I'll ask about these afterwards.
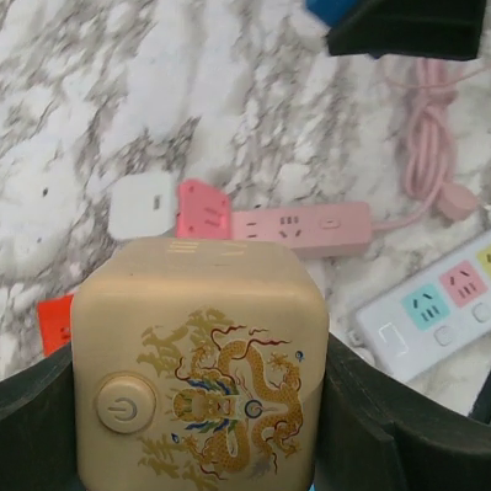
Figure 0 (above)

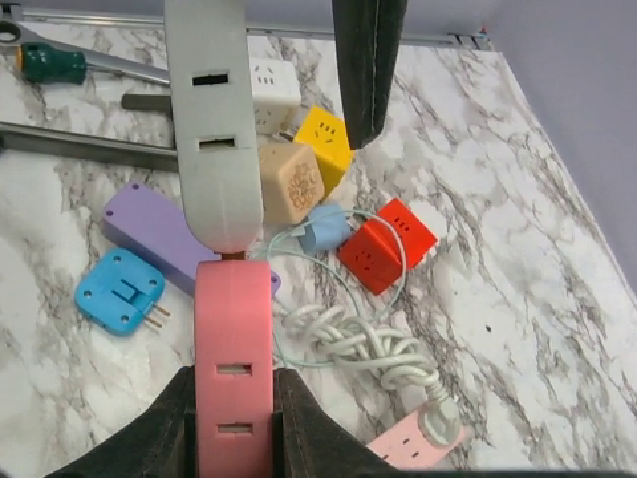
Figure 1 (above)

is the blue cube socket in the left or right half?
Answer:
Left
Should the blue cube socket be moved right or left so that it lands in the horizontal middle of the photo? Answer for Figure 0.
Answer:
Left
